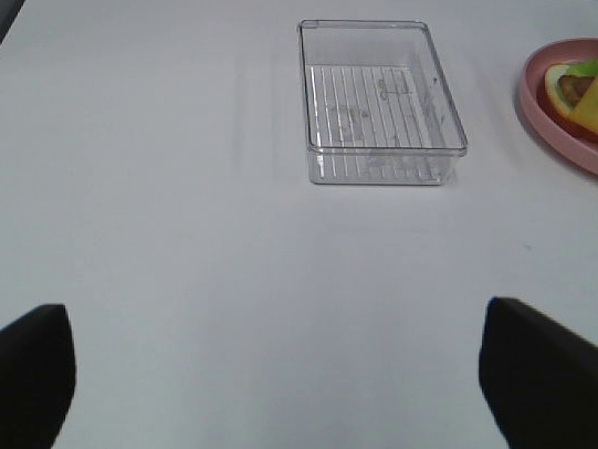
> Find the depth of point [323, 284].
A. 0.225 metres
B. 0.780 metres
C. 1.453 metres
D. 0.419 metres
D
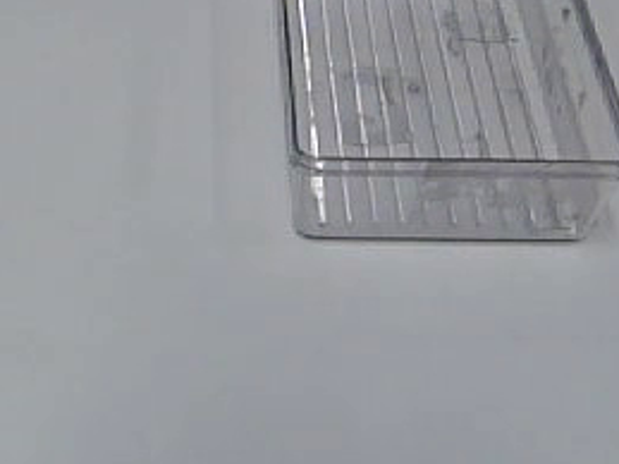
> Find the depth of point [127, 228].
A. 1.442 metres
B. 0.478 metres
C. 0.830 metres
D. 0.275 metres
B
